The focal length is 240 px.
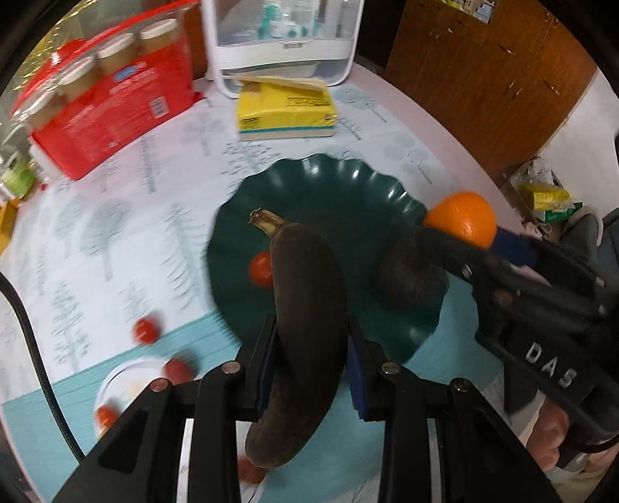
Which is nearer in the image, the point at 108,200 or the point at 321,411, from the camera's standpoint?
the point at 321,411

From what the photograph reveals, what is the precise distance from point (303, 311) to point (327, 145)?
271 millimetres

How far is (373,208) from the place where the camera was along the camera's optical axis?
26.3 cm

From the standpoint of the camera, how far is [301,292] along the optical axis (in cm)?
11.0

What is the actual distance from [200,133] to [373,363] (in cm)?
37.1

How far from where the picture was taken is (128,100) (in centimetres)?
23.1

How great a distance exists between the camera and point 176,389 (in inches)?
2.55

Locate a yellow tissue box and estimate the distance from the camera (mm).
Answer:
(286, 112), 270 mm

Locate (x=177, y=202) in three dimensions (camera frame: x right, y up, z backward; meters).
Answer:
(-0.158, 0.060, -0.256)

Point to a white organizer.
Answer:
(284, 35)

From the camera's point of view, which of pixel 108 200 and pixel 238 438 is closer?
pixel 238 438

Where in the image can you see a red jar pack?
(112,110)

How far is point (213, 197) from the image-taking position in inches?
10.31

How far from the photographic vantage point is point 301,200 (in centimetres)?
26.0

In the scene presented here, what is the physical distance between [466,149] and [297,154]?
5.387 feet

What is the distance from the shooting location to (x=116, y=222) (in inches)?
9.38

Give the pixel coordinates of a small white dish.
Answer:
[123,385]

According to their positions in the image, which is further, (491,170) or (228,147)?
(491,170)

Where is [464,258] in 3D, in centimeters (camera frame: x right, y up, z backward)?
(6.9, -0.3, -9.1)

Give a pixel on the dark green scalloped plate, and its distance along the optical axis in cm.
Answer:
(347,200), 26.5 cm

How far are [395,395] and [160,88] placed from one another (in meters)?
0.443

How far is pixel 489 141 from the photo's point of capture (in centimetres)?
113.5
